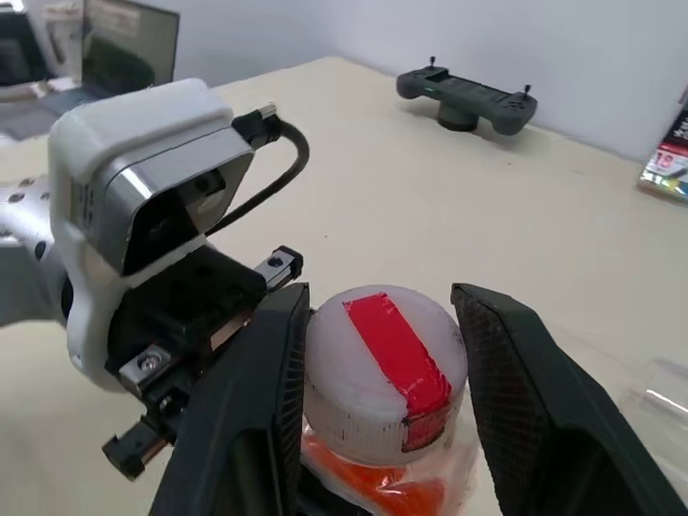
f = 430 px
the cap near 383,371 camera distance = 8.6 centimetres
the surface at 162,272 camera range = 14.6 centimetres
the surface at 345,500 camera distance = 10.9 centimetres
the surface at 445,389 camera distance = 8.4 centimetres
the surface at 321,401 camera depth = 8.8 centimetres
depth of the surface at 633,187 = 53.3 centimetres
